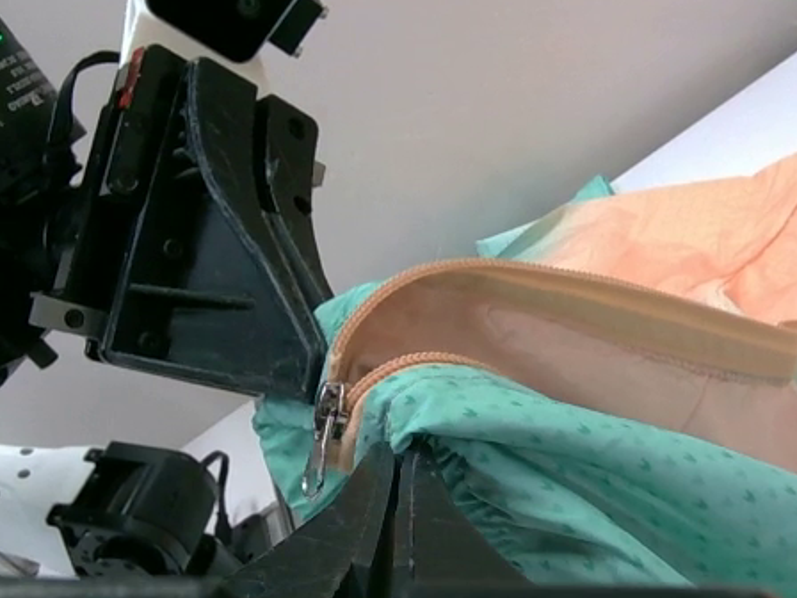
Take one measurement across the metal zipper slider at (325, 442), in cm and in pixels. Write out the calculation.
Actual span ≈ 2.7 cm
Edges: (316, 496), (336, 383)
Span in pixels = √((336 - 316)² + (496 - 383)²) = 115 px
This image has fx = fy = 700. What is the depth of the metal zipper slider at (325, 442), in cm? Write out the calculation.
Distance from the camera = focal length × actual span / span in pixels = 700 × 2.7 / 115 = 16.4 cm
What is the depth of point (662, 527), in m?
0.148
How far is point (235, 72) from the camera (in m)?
0.253
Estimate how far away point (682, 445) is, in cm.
14.7
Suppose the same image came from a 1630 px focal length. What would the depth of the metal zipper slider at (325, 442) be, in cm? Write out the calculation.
Distance from the camera = focal length × actual span / span in pixels = 1630 × 2.7 / 115 = 38.3 cm
